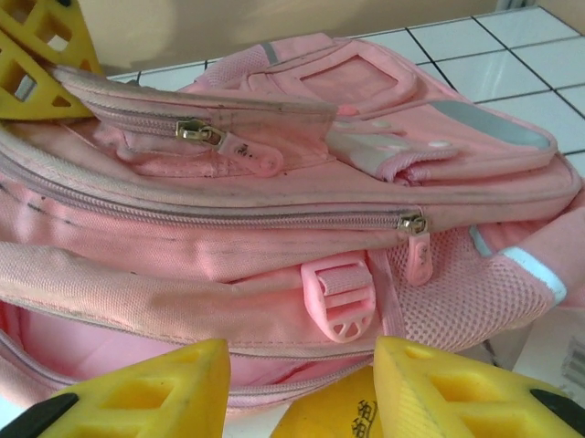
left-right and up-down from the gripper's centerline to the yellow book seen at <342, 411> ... right by 27 millimetres and down by 117 millimetres
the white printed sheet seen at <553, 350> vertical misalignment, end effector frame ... down by 101 millimetres
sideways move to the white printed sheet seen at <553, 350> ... right by 163 millimetres
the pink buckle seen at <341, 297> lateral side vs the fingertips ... right
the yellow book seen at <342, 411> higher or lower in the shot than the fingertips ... lower
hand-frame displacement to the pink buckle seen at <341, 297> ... right by 19 millimetres, down by 28 millimetres and forward by 60 millimetres
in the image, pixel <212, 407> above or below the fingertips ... below
